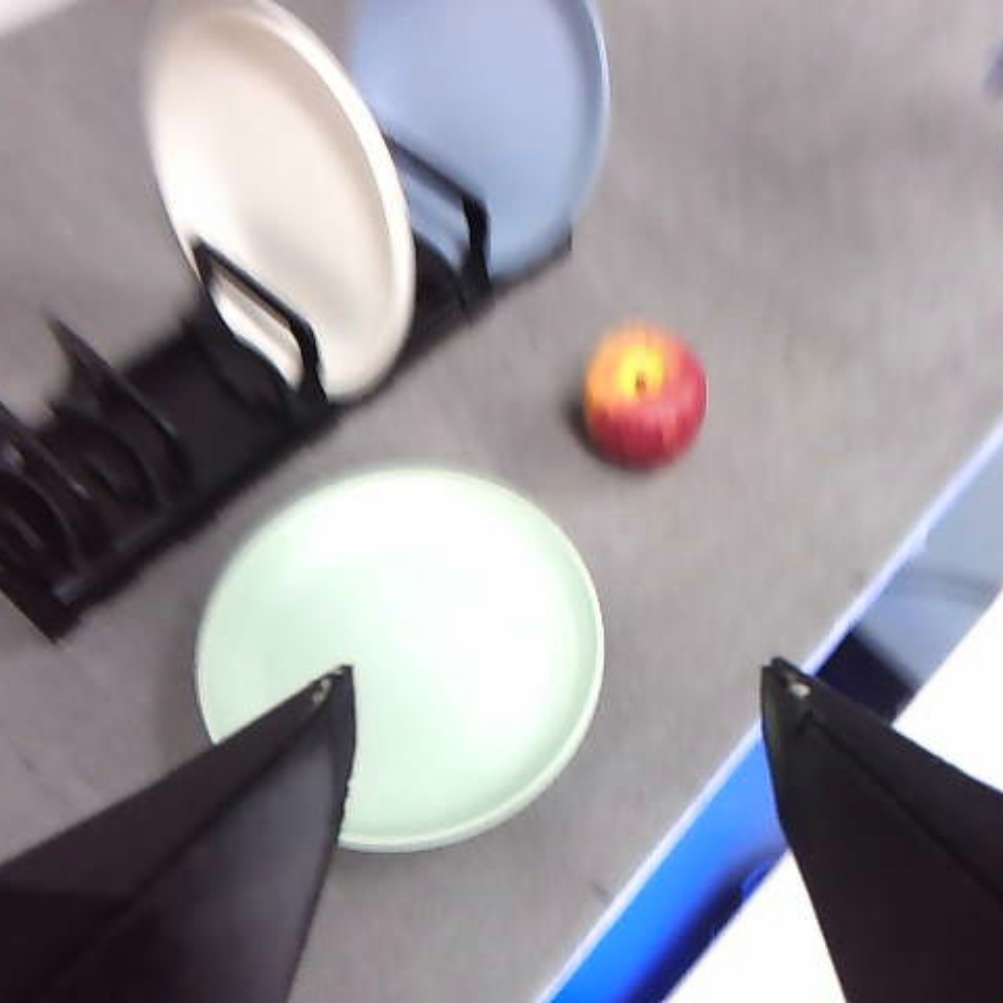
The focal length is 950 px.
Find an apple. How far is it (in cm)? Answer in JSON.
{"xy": [644, 395], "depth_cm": 52.6}
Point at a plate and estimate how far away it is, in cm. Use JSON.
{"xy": [402, 650], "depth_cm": 49.7}
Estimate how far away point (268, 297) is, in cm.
52.8
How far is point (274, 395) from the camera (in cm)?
56.1
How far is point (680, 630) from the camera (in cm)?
51.6
